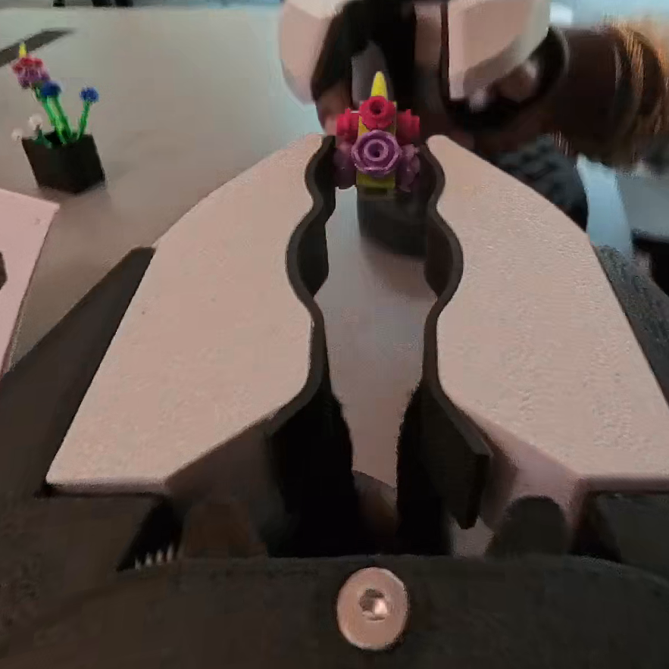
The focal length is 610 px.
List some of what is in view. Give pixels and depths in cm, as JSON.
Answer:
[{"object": "small flower model", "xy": [375, 150], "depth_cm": 11.9}, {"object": "table", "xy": [164, 91], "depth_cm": 50.8}]

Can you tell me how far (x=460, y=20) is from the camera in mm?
125

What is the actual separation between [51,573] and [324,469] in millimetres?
164

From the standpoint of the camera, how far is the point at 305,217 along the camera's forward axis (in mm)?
99

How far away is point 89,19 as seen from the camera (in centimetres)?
71.8

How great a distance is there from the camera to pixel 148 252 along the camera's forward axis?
3.76 inches

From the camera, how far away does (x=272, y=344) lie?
0.267 ft

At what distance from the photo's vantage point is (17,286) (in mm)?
215

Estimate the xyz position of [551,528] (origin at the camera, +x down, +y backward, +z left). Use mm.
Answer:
(17, -62, -21)

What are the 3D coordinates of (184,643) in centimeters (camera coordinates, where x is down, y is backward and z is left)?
(2.2, -5.6, 1.1)

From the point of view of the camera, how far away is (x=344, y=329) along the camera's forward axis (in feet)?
0.901

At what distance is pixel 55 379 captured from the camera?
0.261 feet
